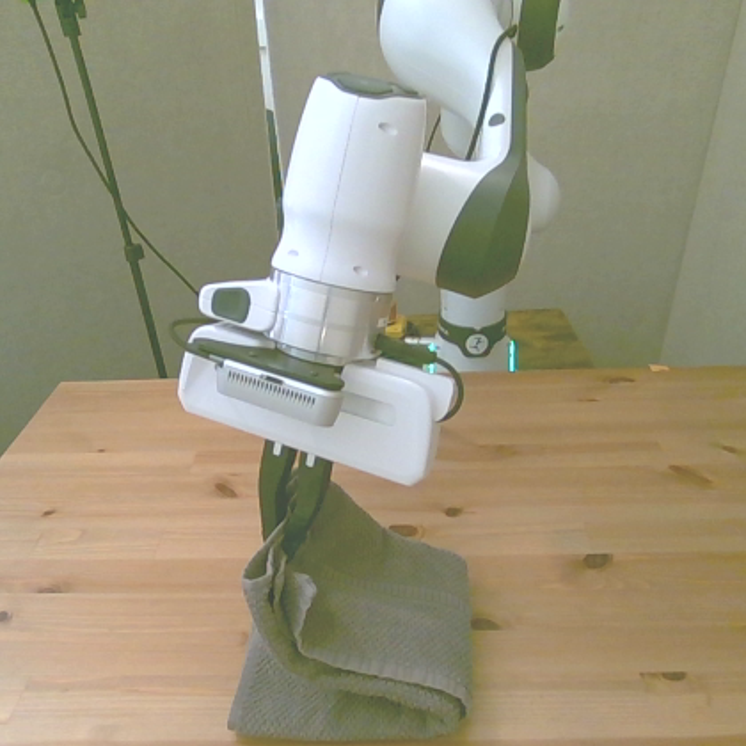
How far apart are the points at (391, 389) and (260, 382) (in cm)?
10.0
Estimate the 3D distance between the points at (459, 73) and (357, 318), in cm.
28.8
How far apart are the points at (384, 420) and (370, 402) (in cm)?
1.6
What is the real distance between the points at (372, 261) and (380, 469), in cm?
14.4
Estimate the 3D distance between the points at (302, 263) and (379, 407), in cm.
11.0
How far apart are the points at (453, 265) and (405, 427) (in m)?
0.132
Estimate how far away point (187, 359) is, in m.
0.514
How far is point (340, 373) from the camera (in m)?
0.482
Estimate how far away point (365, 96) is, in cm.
41.6
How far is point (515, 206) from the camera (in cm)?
50.2
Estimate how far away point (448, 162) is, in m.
0.516
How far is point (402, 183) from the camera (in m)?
0.438
